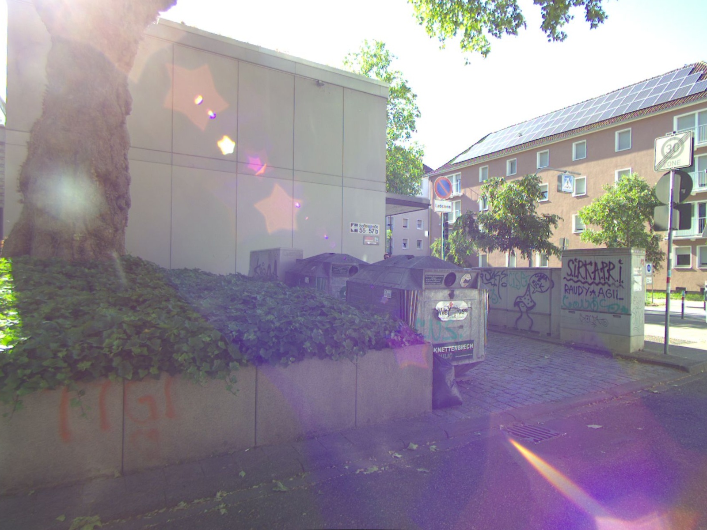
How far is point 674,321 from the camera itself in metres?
12.2

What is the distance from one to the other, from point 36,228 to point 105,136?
5.09 feet

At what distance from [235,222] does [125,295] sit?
7.65m

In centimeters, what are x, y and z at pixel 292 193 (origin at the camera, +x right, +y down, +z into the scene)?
(-179, -201, 1282)

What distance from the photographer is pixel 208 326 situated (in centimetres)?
376

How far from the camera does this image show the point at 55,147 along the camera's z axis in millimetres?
5937

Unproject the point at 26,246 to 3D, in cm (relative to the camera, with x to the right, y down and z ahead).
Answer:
(-450, -25, 604)

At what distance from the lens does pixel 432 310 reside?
547 cm

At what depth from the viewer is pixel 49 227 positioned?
19.4 ft

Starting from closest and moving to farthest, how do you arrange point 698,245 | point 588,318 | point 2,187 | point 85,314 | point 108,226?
point 85,314
point 108,226
point 588,318
point 2,187
point 698,245

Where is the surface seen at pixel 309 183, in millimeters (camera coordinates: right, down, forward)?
(-1331, -2340, 13108)

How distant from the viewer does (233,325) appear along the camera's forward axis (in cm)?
379

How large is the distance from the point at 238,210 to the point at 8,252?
6.39 m

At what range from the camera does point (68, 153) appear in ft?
19.8

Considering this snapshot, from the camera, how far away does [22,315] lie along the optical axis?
3957 millimetres

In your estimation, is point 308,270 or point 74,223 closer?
point 74,223

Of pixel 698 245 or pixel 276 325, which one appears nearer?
pixel 276 325

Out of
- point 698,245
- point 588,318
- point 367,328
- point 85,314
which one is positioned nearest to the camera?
point 85,314

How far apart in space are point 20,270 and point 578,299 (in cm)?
918

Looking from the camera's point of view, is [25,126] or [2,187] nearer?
[25,126]

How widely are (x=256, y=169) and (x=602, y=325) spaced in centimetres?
927

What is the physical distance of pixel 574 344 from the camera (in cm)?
848

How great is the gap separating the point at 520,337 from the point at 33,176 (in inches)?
353
